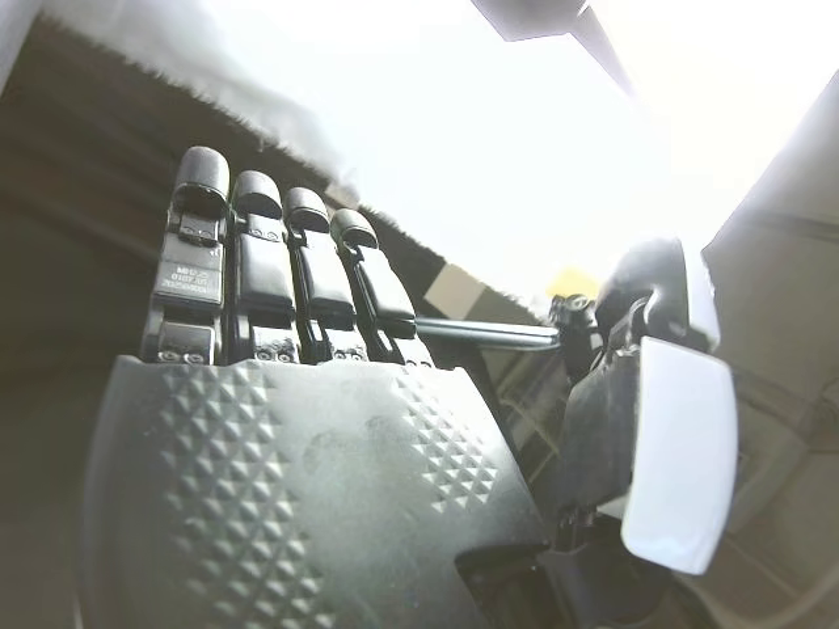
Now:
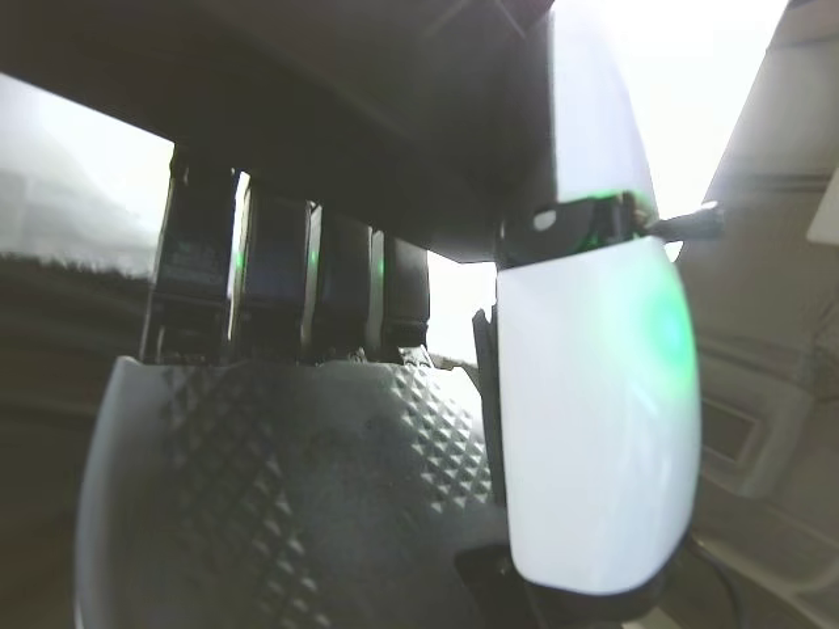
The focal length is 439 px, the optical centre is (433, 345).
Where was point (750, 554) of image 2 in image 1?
[706, 584]
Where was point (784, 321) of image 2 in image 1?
[798, 367]
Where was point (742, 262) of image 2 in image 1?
[771, 300]
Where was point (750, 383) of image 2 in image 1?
[749, 418]
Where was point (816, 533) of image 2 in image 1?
[775, 579]
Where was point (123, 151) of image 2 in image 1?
out of view
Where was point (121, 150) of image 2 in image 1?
out of view
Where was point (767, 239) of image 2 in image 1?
[802, 283]
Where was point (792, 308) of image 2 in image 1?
[809, 356]
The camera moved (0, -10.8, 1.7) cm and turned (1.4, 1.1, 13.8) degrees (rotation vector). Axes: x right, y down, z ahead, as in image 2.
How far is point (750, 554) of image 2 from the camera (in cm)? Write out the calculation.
In image 1: (706, 584)
Lens distortion: too large to triangulate
Depth ~ 150.2 cm
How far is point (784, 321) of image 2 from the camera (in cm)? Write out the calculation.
In image 1: (798, 367)
Lens distortion: too large to triangulate
Depth ~ 150.1 cm
